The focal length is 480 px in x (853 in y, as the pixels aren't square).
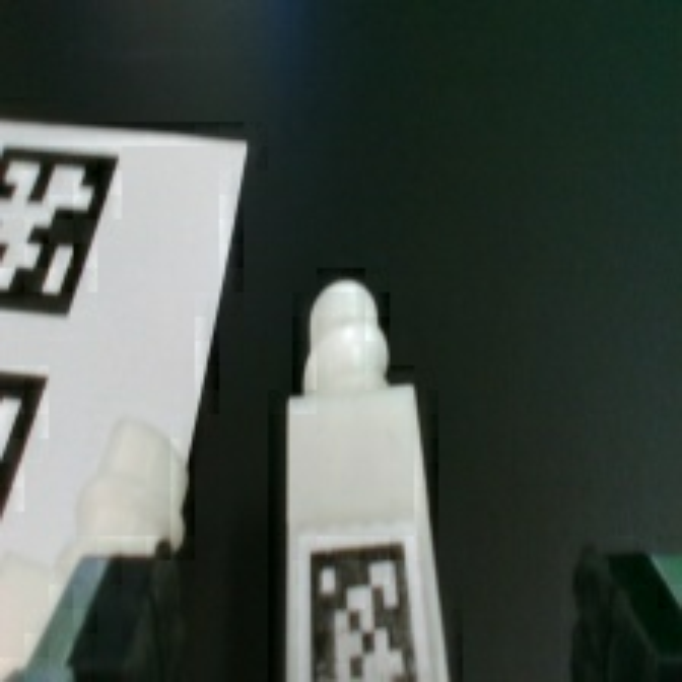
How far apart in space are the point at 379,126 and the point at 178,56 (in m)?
0.093

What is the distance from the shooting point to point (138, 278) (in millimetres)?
167

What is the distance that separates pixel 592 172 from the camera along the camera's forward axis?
7.57 inches

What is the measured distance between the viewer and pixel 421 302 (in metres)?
0.165

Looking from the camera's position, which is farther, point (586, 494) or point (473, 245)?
point (473, 245)

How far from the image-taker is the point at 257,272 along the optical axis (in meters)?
0.169

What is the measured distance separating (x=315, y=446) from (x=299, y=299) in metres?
0.061

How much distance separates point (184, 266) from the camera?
0.555 feet

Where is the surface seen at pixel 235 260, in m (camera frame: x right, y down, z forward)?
(-0.039, -0.015, 0.171)

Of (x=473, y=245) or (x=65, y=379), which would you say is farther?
(x=473, y=245)

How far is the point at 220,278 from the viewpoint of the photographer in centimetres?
16.8

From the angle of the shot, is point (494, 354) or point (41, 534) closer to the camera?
point (41, 534)

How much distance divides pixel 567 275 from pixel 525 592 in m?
0.073

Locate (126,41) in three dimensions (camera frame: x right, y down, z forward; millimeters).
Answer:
(-101, -76, 221)

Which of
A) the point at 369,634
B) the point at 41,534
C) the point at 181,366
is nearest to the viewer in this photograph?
the point at 369,634

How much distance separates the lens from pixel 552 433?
0.481 feet

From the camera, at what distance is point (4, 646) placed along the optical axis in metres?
0.091

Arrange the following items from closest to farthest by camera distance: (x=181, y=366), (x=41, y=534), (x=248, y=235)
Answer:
(x=41, y=534) → (x=181, y=366) → (x=248, y=235)

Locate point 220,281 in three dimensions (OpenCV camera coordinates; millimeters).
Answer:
(-43, -11, 167)

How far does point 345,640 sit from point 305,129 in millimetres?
136

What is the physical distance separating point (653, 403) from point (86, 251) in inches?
7.54

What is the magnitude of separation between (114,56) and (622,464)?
0.220 meters

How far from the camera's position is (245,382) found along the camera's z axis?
0.151 m
